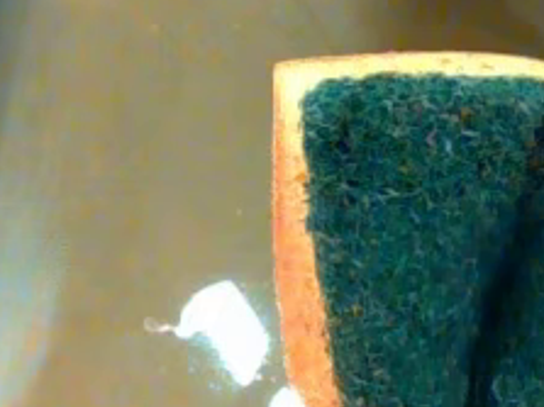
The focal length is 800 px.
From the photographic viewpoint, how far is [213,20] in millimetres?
164

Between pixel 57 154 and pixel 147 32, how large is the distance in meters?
0.032

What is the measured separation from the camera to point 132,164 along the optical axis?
0.573 ft

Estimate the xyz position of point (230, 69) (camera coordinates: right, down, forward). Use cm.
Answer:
(-0.7, -2.7, 16.6)

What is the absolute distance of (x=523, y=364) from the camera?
0.264ft

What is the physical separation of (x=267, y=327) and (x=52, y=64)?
69 millimetres

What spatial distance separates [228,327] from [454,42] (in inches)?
3.10

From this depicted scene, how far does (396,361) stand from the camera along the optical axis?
0.264 ft

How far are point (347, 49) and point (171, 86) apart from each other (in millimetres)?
36

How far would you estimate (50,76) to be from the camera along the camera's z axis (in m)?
0.172

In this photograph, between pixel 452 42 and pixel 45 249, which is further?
pixel 45 249

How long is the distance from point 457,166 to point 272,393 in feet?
0.369

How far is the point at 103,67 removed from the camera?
0.170m

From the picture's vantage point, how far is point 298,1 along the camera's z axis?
160 mm

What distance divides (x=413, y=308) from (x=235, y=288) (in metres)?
0.099

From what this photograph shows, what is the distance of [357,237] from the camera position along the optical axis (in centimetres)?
8.2

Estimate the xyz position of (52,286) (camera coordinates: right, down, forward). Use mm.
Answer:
(-45, 18, 185)

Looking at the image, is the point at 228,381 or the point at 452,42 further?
the point at 228,381

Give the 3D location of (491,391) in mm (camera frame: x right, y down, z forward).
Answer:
(23, 20, 81)

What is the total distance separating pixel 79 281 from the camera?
18.3 cm
